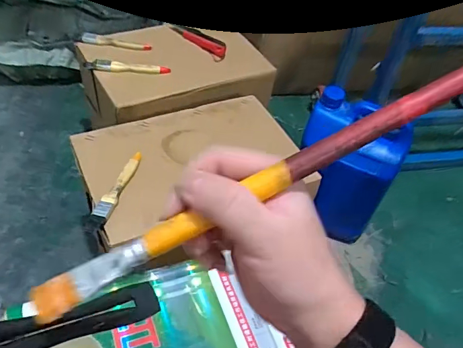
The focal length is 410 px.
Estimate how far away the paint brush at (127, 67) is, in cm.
81.4
